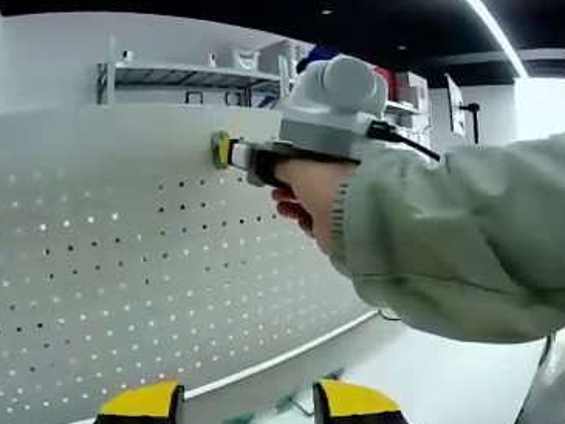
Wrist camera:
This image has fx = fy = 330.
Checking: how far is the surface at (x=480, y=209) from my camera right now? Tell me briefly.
Looks like 15.0 centimetres.

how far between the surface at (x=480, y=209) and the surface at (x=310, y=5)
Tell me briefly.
Around 344.8 centimetres, point to point.

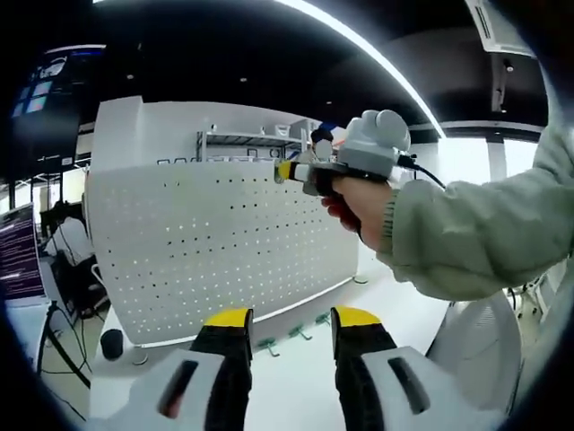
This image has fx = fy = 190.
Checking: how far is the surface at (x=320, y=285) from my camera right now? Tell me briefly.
Looks like 52.8 centimetres.

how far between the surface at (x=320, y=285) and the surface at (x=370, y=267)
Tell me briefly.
Around 28.8 centimetres, point to point.

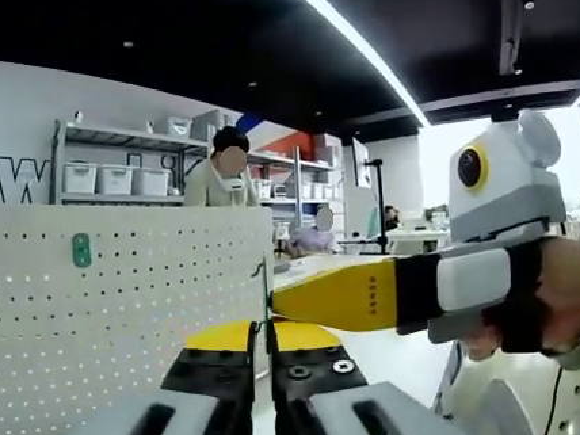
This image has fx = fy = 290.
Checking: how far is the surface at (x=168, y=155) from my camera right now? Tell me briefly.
Looks like 305.5 centimetres.

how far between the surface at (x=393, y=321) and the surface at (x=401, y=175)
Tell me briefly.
Around 595.5 centimetres, point to point.

